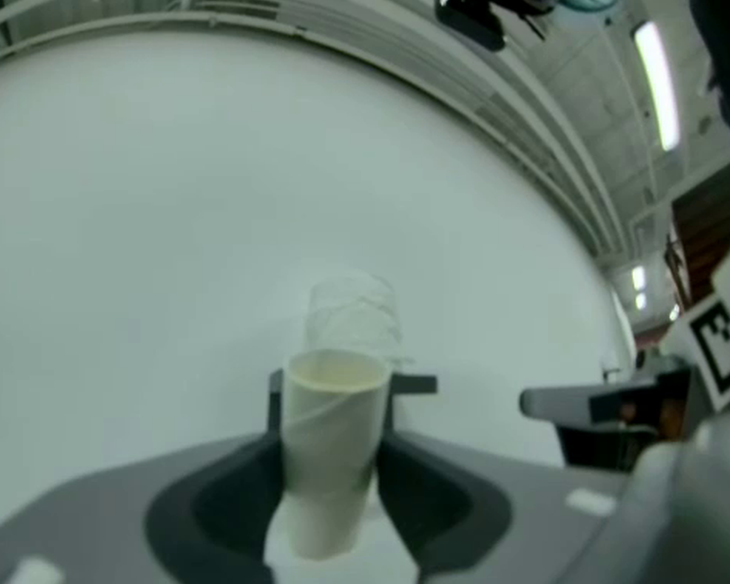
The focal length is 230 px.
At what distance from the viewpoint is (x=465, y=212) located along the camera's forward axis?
26.13 inches

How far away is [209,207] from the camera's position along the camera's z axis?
11.23 inches

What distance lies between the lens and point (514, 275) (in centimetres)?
66.3

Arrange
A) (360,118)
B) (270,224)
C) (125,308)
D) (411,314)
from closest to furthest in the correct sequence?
(125,308) < (270,224) < (411,314) < (360,118)

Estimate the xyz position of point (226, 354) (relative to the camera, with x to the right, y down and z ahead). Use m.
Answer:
(-0.153, 0.068, 0.223)

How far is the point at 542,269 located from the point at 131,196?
120.0cm

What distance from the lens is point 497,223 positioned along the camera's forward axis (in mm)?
765

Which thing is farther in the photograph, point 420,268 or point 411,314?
point 420,268

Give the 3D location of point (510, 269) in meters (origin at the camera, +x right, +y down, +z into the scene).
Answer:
(0.434, -0.073, 0.662)

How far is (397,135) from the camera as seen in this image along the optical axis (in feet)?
2.30

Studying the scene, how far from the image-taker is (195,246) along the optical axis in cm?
25.3

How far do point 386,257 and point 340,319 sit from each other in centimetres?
22.5

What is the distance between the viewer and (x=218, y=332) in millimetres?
229

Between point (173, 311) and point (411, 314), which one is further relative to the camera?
point (411, 314)

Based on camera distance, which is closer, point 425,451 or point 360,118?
point 425,451

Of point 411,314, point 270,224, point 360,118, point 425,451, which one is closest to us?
point 425,451

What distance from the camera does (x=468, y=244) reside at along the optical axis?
1.923ft

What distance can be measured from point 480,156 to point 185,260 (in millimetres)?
1341

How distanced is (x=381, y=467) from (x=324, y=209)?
1.261 feet

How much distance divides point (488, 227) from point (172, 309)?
2.659 ft

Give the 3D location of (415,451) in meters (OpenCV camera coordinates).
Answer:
(0.019, 0.054, 0.070)

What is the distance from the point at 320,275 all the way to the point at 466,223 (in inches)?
19.50

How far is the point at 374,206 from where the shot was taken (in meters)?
0.46
